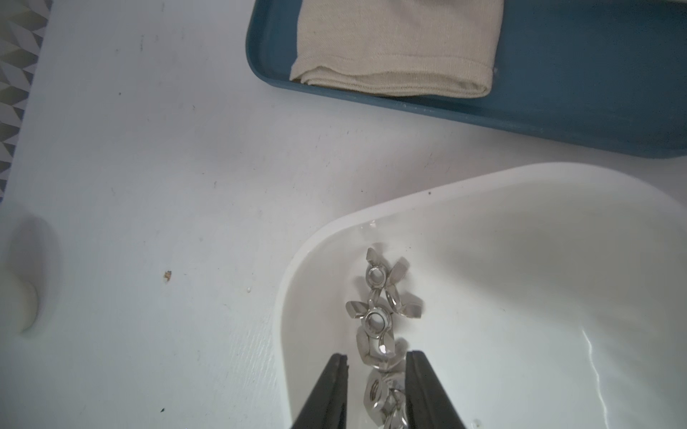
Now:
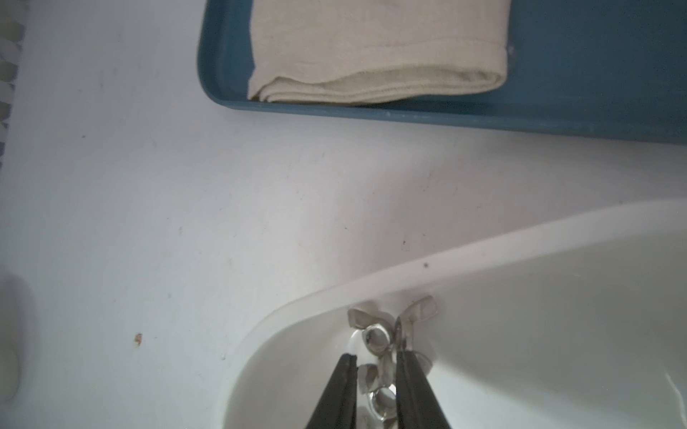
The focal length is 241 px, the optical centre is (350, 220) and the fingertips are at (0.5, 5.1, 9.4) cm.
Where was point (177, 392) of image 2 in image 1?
[202, 319]
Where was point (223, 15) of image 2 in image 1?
[271, 6]
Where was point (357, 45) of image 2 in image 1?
[387, 51]
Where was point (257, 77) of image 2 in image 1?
[300, 63]
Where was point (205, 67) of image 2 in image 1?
[252, 48]
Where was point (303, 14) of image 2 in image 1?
[345, 20]
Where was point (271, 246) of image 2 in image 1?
[298, 202]
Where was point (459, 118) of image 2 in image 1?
[456, 114]
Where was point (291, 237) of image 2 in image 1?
[315, 195]
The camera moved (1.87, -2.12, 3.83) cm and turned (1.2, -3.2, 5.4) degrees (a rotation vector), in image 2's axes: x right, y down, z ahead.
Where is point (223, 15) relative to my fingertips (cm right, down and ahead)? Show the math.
Same point in image 1: (271, 6)
Lens distortion: small
With the camera's turn undone = (271, 6) rotated by (-1.2, 3.2, -5.4) degrees = (268, 26)
Shift in x = 268 - 223 = 45 px
Pixels from centre = 268 - 350 = -82 px
Depth = (focal length * move right - pixels from centre * move ahead) / shift = (241 * 1.87 - (-82) * 3.83) / 45 = (450.67 - (-314.06)) / 45 = 764.73 / 45 = 17.0 cm
Right of the camera ≈ -9.0 cm
Down from the camera ≈ -13.5 cm
From the fingertips = (right, down, depth) - fingertips = (-9.0, -13.5, 17.0) - (0.5, 5.1, 9.4) = (-9.5, -18.6, 7.6) cm
Between the fingers? no
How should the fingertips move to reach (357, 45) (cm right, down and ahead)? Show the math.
Same point in image 1: (387, 51)
Lens distortion: small
With the camera's turn undone = (387, 51) rotated by (-1.2, 3.2, -5.4) degrees = (384, 54)
Shift in x = 384 - 357 = 27 px
Pixels from centre = 384 - 350 = 34 px
Depth = (focal length * move right - pixels from centre * move ahead) / shift = (241 * 1.87 - 34 * 3.83) / 27 = (450.67 - 130.22) / 27 = 320.45 / 27 = 11.9 cm
Right of the camera ≈ 0.4 cm
Down from the camera ≈ -8.1 cm
From the fingertips = (right, down, depth) - fingertips = (0.4, -8.1, 11.9) - (0.5, 5.1, 9.4) = (-0.1, -13.2, 2.5) cm
Between the fingers? no
